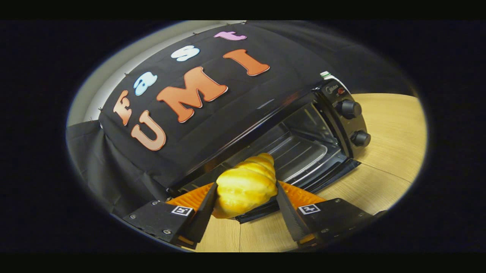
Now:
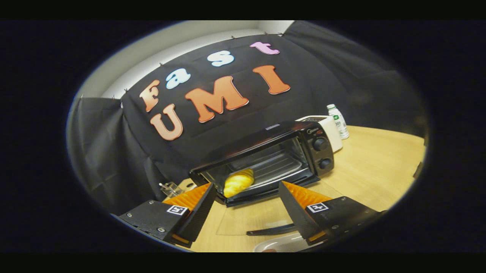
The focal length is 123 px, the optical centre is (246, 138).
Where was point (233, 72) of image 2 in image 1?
[202, 62]
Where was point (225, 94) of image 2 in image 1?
[199, 86]
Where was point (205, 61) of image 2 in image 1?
[169, 59]
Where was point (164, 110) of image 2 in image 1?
[141, 119]
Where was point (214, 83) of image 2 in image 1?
[184, 78]
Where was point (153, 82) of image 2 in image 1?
[123, 93]
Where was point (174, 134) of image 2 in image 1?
[159, 143]
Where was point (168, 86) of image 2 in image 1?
[137, 93]
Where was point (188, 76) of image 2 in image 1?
[155, 77]
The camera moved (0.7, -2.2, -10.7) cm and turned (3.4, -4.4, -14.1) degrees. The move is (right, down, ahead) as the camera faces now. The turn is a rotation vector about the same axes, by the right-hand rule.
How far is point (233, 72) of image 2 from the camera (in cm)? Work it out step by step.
In image 1: (202, 62)
Lens distortion: too large to triangulate
Depth ≈ 68.0 cm
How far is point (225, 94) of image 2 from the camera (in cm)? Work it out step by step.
In image 1: (199, 86)
Lens distortion: too large to triangulate
Depth ≈ 71.3 cm
